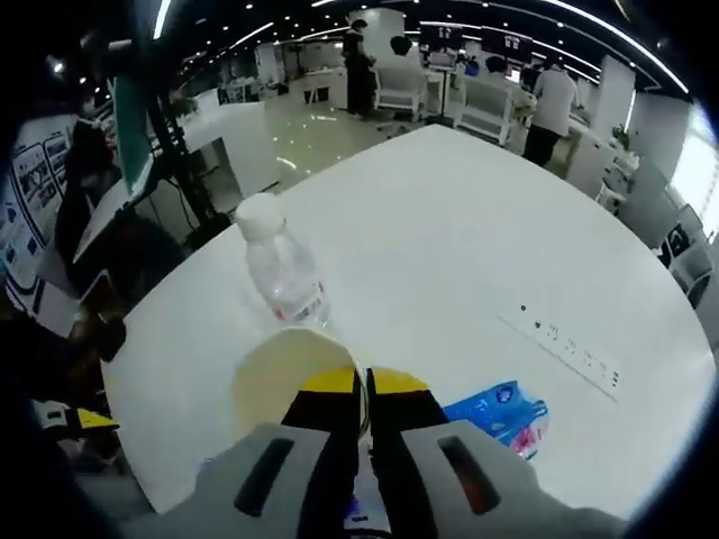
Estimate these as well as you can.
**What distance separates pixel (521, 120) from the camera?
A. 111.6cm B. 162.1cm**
B. 162.1cm

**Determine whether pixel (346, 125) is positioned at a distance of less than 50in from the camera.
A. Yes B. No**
B. No

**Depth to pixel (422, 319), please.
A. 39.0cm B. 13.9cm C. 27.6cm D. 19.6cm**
C. 27.6cm

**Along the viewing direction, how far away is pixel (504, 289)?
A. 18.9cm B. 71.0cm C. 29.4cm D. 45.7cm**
C. 29.4cm

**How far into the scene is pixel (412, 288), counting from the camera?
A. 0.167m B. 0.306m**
B. 0.306m

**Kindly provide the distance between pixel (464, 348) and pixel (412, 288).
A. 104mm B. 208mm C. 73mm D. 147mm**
A. 104mm

